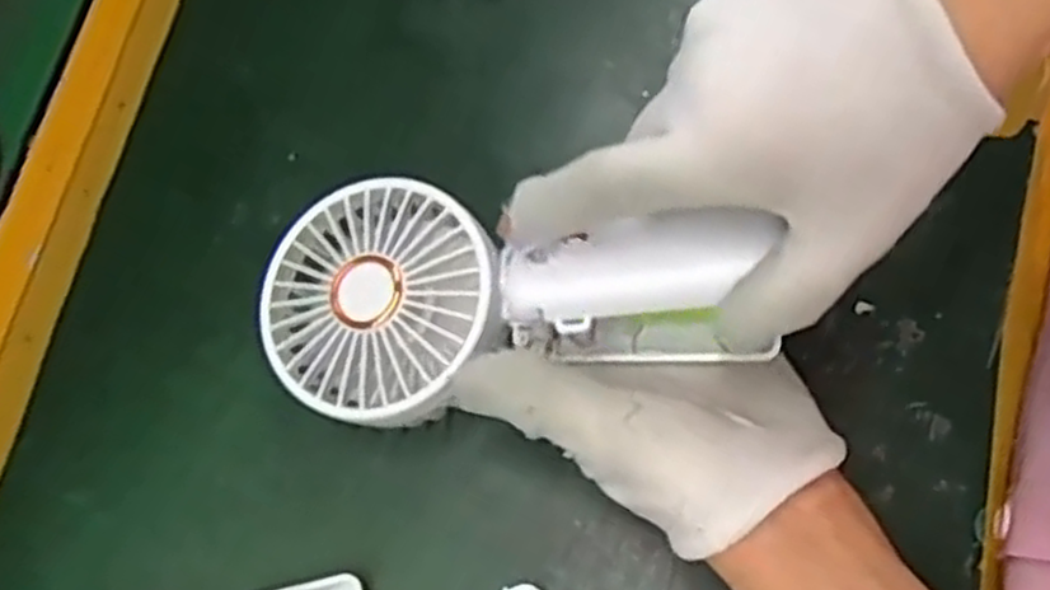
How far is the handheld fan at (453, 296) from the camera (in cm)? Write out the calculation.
Edges: (263, 346), (778, 346)
True span: about 18.0 cm
Apparent span = 778 - 263 = 515 px
Focal length: about 940 px
Distance = focal length * true span / apparent span = 940 * 18.0 / 515 = 32.9 cm
